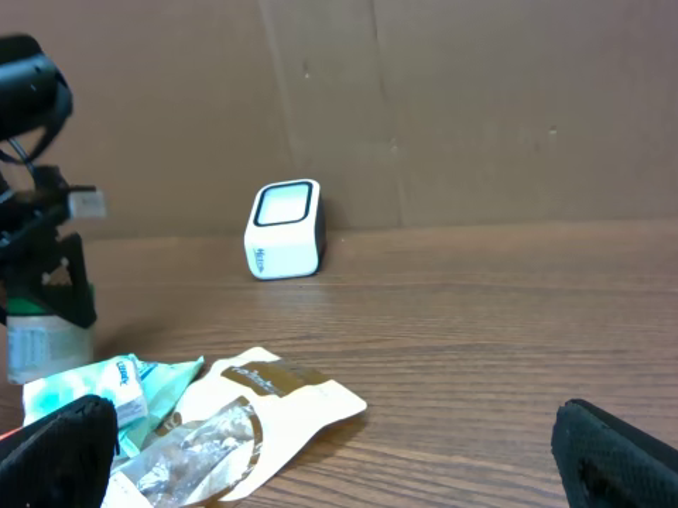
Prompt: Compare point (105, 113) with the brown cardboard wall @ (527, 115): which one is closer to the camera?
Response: brown cardboard wall @ (527, 115)

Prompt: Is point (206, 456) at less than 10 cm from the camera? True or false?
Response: False.

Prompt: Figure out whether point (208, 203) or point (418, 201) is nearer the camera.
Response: point (418, 201)

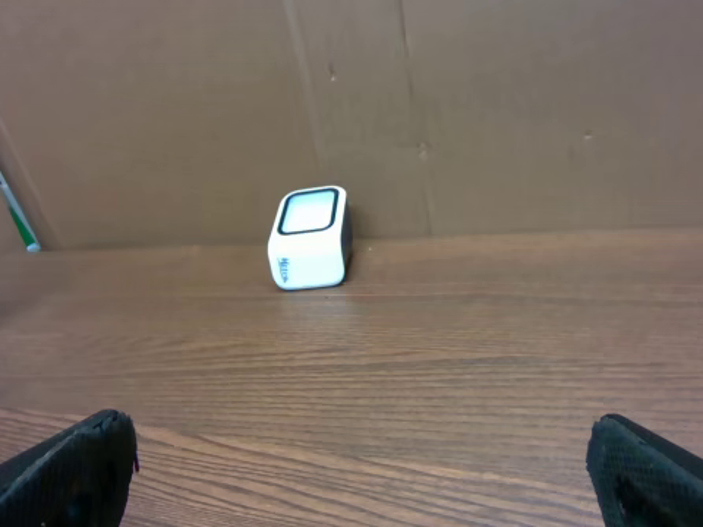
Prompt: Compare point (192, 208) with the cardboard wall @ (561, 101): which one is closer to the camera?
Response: cardboard wall @ (561, 101)

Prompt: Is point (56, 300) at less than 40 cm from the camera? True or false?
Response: False.

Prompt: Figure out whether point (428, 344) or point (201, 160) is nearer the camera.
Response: point (428, 344)

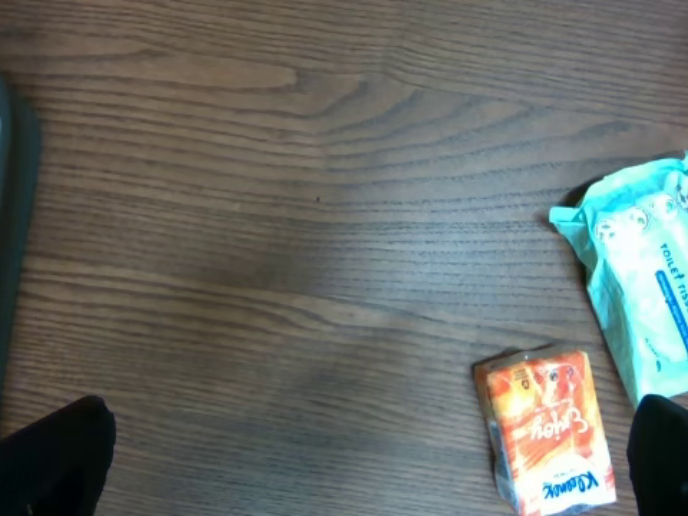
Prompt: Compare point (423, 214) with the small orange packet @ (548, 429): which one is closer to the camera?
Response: small orange packet @ (548, 429)

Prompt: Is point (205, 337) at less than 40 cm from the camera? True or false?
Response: True.

